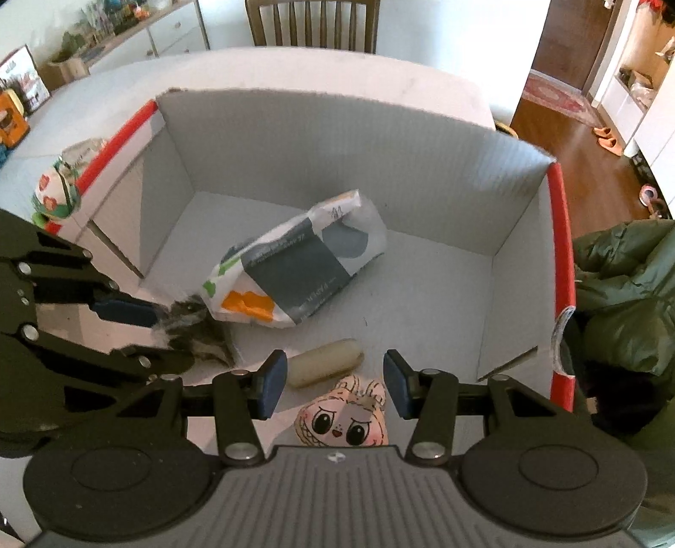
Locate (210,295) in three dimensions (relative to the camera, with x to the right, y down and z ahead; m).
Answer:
(-0.072, 0.012, 0.171)

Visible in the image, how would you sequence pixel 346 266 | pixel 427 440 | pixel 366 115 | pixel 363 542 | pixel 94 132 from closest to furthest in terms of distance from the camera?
pixel 363 542 < pixel 427 440 < pixel 366 115 < pixel 346 266 < pixel 94 132

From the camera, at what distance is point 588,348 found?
0.412 m

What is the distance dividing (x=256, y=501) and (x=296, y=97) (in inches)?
7.57

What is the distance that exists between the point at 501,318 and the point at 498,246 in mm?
63

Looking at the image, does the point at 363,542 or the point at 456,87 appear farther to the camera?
the point at 456,87

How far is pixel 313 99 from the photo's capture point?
16.7 centimetres

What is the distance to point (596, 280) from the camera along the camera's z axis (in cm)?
41.8

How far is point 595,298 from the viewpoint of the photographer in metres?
0.407

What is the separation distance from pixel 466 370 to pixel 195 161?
26.1cm

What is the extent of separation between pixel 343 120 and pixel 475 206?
102 millimetres

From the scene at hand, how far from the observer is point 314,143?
19.5cm

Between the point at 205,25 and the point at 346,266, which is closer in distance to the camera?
the point at 346,266

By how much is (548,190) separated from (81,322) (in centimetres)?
30.8

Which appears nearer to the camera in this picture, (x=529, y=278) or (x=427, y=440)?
(x=427, y=440)

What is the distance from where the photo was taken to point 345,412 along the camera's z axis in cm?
15.4

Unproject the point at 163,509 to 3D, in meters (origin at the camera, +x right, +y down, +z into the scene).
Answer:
(-0.028, 0.038, 0.035)

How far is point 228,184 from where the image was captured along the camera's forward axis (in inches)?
9.88

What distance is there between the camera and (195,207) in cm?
26.2

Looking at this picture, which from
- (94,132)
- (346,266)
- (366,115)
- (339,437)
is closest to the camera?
(339,437)

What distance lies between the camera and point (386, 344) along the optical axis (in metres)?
0.204

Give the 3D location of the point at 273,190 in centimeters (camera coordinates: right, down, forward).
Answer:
(-5.1, -6.7, 24.5)

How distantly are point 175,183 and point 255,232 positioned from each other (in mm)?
86
